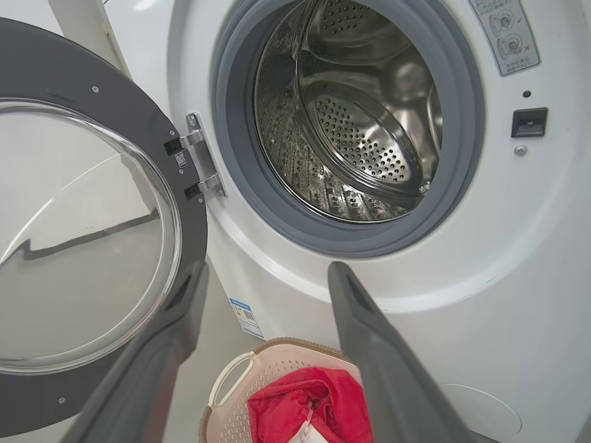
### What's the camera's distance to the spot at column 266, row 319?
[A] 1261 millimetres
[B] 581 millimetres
B

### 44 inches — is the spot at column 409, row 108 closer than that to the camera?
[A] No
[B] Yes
B

